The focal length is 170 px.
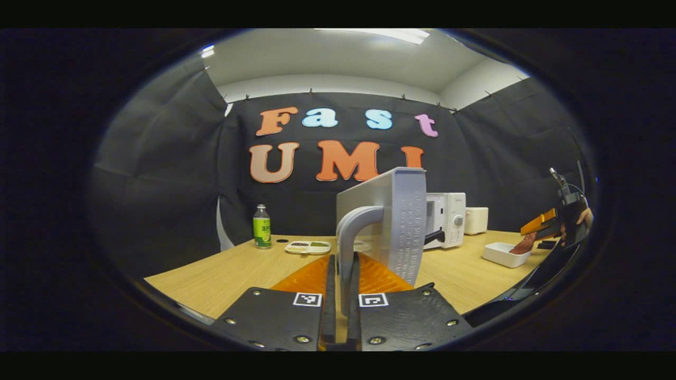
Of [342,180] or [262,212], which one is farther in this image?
[342,180]

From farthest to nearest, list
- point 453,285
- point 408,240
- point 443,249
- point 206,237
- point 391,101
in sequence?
point 391,101
point 206,237
point 443,249
point 453,285
point 408,240

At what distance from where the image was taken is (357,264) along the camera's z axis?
114 mm

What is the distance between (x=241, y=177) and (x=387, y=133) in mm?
1071

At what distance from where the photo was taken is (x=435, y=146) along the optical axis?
43.70 inches

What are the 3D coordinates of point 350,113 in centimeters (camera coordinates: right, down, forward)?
(9.3, -67.0, 111.9)

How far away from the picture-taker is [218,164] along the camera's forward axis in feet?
3.070

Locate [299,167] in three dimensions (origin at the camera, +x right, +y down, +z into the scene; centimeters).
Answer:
(-23.5, -18.2, 99.5)

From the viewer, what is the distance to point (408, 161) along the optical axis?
106.1cm

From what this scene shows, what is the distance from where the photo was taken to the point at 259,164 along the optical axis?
3.248 ft

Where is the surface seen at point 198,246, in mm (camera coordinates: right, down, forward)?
(-814, 355, 692)

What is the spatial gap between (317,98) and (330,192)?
0.872m

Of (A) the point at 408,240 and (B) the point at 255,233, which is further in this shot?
(B) the point at 255,233

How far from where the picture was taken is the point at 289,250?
530 mm

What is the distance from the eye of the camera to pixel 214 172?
2.958 feet

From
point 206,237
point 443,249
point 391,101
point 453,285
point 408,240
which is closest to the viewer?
point 408,240

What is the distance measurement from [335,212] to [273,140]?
67.9 centimetres

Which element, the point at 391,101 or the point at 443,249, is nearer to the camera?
the point at 443,249

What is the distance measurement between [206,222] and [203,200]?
15.6 cm

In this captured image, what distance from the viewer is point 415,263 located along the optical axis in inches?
4.58

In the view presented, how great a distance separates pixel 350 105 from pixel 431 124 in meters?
0.694

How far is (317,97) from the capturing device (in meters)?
1.150

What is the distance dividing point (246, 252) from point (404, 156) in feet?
3.587
